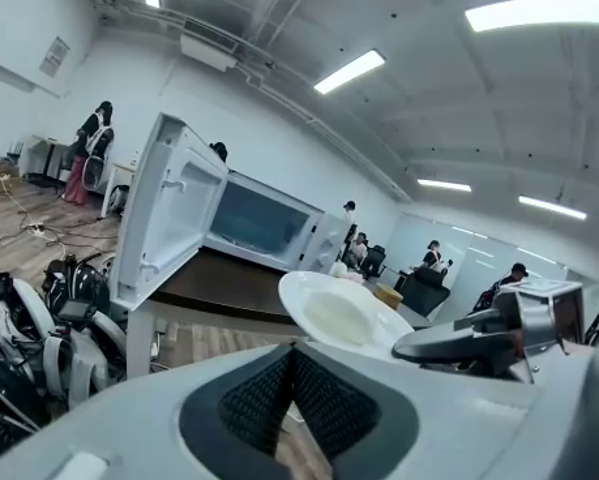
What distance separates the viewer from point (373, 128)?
3926 millimetres

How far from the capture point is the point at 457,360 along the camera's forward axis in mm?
118

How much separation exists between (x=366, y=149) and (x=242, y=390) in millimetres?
4814

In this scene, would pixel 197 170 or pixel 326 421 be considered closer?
pixel 326 421

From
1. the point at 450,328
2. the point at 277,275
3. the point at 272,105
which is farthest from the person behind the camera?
the point at 272,105

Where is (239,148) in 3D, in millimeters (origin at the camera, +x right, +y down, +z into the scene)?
(-1117, -1732, 3431)

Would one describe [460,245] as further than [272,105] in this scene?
Yes

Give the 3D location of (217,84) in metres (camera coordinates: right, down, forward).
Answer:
(-1.498, -2.891, 2.947)

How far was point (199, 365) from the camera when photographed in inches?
2.86

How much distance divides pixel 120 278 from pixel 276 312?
29.9 cm

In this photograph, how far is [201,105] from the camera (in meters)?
2.950

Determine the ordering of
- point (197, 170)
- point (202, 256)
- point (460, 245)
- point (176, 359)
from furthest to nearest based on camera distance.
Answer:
1. point (460, 245)
2. point (176, 359)
3. point (202, 256)
4. point (197, 170)

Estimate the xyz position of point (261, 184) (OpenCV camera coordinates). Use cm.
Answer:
(-11.3, -16.7, 57.3)

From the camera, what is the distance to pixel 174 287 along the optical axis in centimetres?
32.5

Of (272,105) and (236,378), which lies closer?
(236,378)

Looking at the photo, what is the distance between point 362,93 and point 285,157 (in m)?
1.997

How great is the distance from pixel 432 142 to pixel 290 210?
4.780m

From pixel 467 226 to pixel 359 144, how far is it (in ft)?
10.571

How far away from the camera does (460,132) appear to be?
9.742ft

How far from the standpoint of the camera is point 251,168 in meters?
3.615

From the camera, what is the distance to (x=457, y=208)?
418.9 cm

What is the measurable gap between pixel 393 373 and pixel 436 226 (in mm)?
5653

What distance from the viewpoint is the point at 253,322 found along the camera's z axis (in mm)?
392
